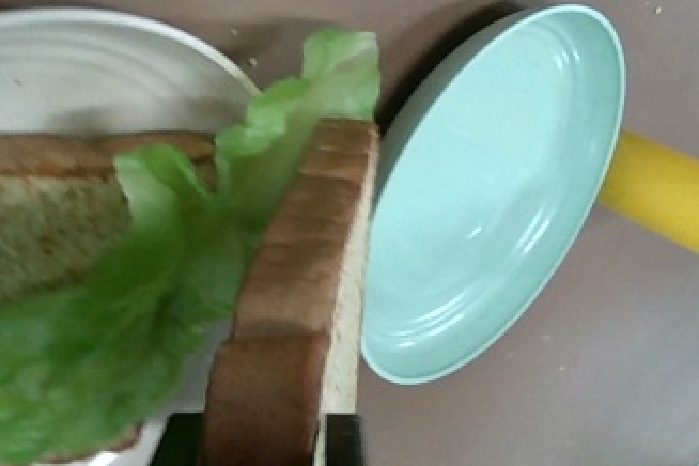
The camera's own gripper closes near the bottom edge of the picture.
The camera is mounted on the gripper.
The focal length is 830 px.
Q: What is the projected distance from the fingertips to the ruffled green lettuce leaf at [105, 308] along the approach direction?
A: around 7.0 cm
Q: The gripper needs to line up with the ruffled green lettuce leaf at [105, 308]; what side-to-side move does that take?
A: left by 4.9 cm
